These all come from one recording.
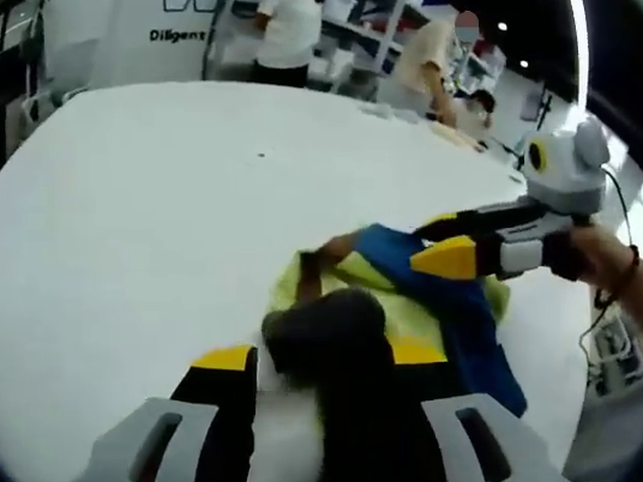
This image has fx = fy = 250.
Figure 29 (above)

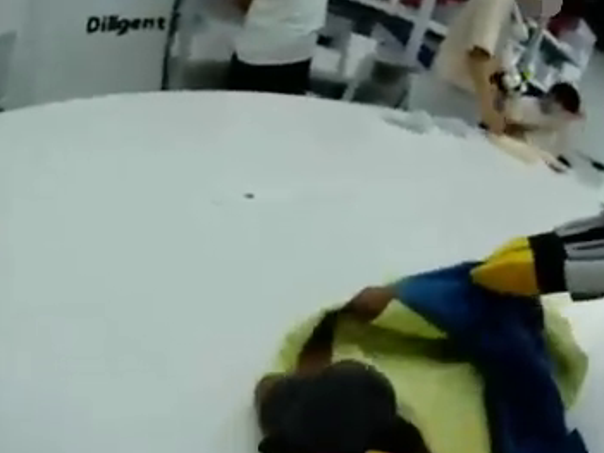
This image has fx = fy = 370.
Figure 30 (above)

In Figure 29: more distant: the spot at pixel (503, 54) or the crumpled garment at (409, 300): the spot at pixel (503, 54)
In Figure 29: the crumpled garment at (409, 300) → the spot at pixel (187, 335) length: 17 cm
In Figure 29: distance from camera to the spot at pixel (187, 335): 14 cm
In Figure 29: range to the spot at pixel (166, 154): 28 cm
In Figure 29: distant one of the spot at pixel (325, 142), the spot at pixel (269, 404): the spot at pixel (325, 142)
